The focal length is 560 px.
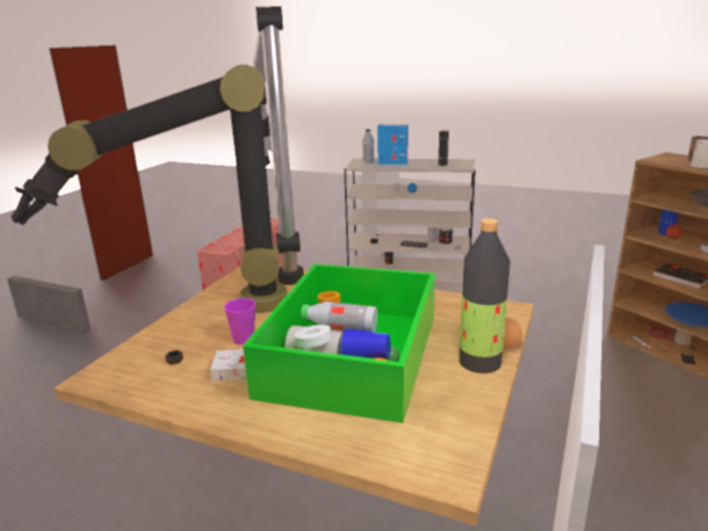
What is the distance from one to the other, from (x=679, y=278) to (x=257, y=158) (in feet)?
7.020

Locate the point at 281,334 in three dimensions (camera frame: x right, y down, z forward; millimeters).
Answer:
(-153, 146, 1174)

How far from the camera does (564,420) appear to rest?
2245 millimetres

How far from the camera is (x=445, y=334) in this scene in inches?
50.23

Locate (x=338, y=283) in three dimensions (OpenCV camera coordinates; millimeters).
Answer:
(-39, 44, 1367)

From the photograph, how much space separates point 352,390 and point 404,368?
4.28 inches

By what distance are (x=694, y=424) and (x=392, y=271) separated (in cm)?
164.8

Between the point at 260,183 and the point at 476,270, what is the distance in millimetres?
553

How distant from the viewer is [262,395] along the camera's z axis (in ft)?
3.464

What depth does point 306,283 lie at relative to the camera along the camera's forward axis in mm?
1304

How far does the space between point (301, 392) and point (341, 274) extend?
39.6cm

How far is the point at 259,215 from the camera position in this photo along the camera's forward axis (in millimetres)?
1325

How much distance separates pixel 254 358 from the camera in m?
1.026

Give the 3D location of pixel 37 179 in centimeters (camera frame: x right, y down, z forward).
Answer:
(-70.6, -19.3, 123.7)

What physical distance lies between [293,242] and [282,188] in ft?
0.494

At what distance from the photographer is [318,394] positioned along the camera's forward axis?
1.019 meters

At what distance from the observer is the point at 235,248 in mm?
2732

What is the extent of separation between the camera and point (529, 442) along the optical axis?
2.133 metres

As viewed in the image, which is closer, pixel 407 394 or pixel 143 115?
pixel 407 394
